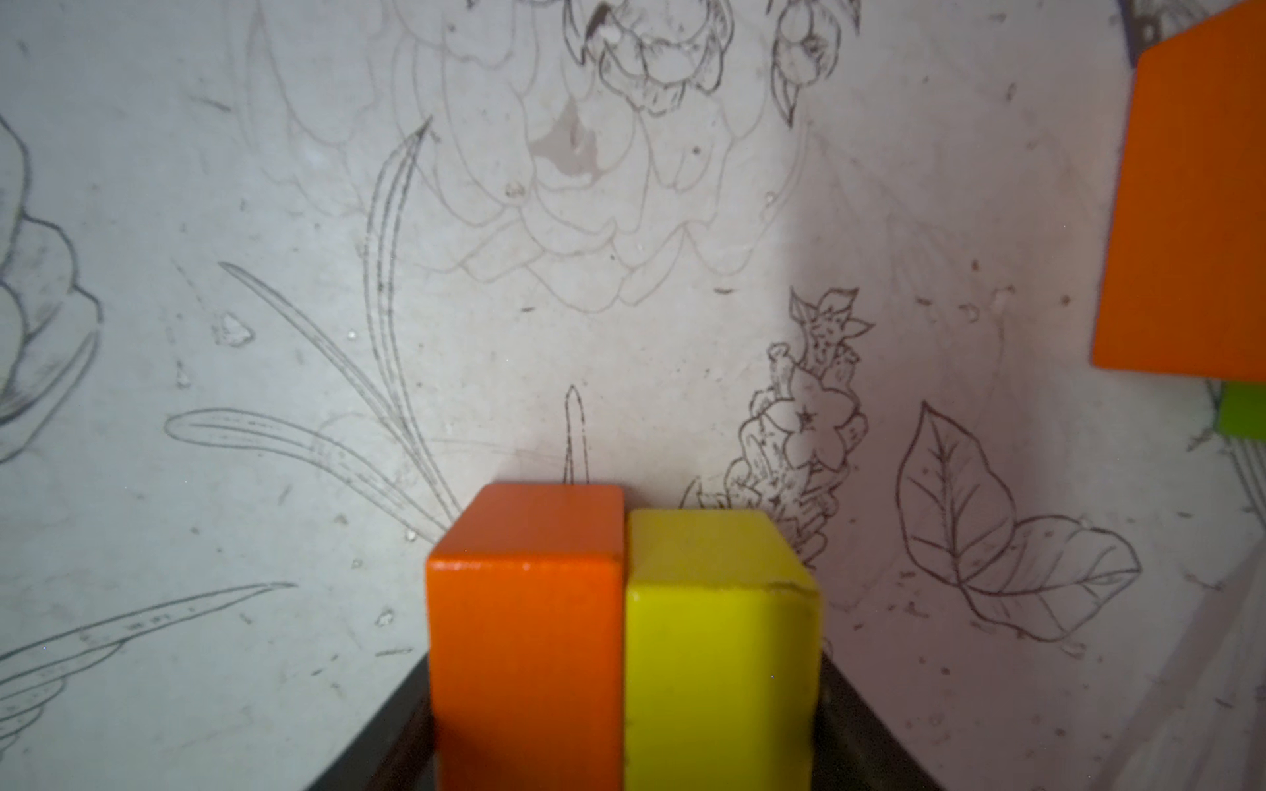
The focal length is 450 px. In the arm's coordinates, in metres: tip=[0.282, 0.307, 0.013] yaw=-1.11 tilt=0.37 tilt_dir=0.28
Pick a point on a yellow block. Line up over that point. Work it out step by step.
Yellow block: at (719, 651)
Spot straight below the gripper: (623, 641)
Gap right in the picture ≈ 0.014 m
Gap up in the picture ≈ 0.014 m, ignoring height (the point only appears below the landing spot because of the viewpoint)
Picture right, in the arm's axes = (cos(yaw), sin(yaw)) = (cos(-1.11), sin(-1.11)) = (0.445, -0.896)
Picture up, in the arm's axes = (-sin(yaw), cos(yaw)) = (0.896, 0.445)
Move = gap right × picture right + gap up × picture up = 0.014 × (0.445, -0.896) + 0.014 × (0.896, 0.445) = (0.019, -0.006) m
Goal = tip + move = (0.282, 0.307) + (0.019, -0.006) = (0.301, 0.301) m
Distance to move = √(0.019² + (-0.006)²) = 0.01992 m
Already lined up (within 0.02 m)? 0.01992 < 0.02, so yes
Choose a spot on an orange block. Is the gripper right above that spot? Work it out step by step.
Orange block: at (528, 637)
Spot straight below the gripper: (623, 641)
Gap right in the picture ≈ -0.016 m
Gap up in the picture ≈ 0.017 m
Picture right, in the arm's axes = (cos(yaw), sin(yaw)) = (cos(-1.11), sin(-1.11)) = (0.445, -0.896)
Picture up, in the arm's axes = (-sin(yaw), cos(yaw)) = (0.896, 0.445)
Move = gap right × picture right + gap up × picture up = -0.016 × (0.445, -0.896) + 0.017 × (0.896, 0.445) = (0.008, 0.022) m
Goal = tip + move = (0.282, 0.307) + (0.008, 0.022) = (0.290, 0.329) m
Distance to move = √(0.008² + 0.022²) = 0.023 m
Lined up (within 0.02 m)? 0.023 ≥ 0.02, so no
